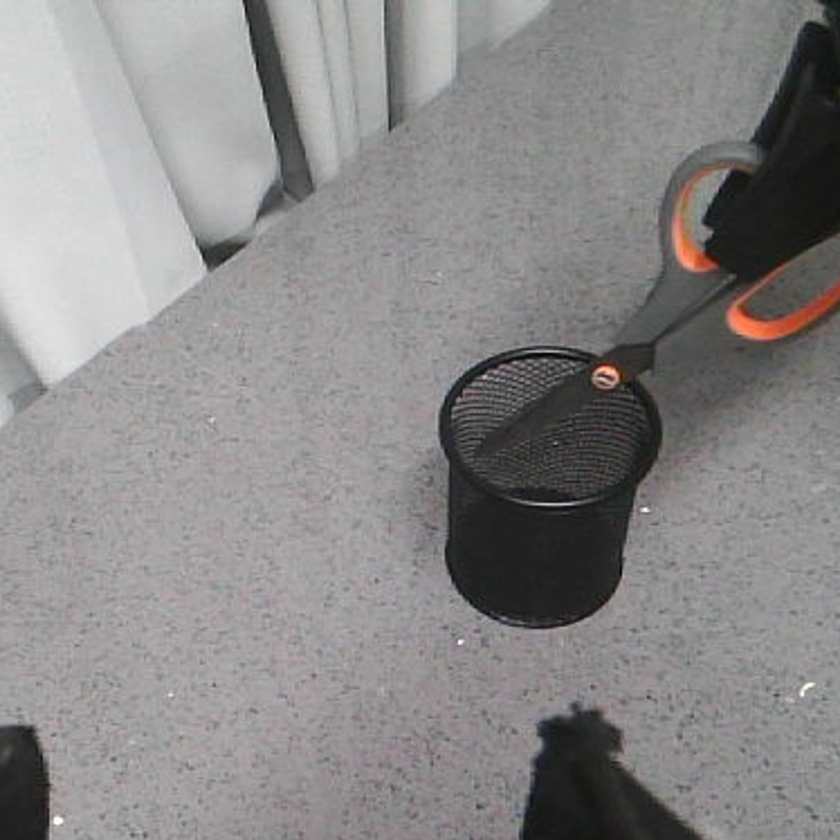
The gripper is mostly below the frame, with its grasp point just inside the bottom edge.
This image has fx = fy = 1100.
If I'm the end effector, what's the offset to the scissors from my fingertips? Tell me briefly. Looks like 15.0cm right, 0.1cm up and 30.8cm forward.
